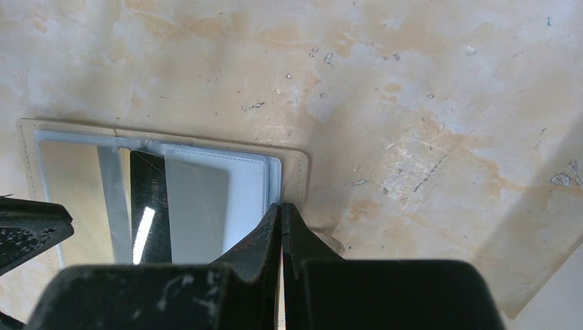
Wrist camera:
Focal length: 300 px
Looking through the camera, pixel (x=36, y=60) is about 15.3 cm away.
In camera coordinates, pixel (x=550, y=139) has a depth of 12.4 cm.
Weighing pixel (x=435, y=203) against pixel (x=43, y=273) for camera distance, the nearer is pixel (x=435, y=203).
